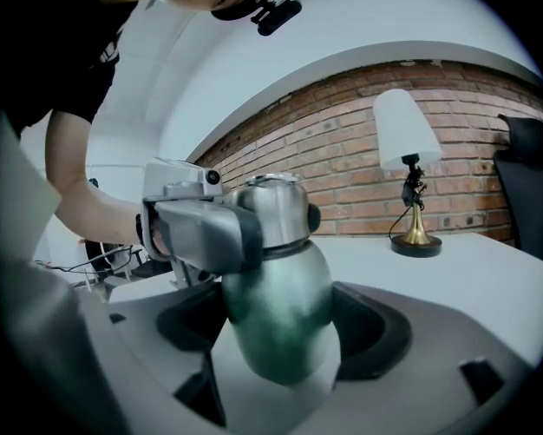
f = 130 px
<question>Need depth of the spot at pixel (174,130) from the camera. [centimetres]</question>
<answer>103.6 centimetres</answer>
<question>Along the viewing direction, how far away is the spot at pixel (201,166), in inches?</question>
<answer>43.6 inches</answer>
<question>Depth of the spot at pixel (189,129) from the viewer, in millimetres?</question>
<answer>894 millimetres</answer>
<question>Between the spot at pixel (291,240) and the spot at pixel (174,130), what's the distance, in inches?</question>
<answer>66.3 inches</answer>
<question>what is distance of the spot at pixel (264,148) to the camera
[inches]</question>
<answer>25.7 inches</answer>
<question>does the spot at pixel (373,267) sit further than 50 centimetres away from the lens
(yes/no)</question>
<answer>No</answer>
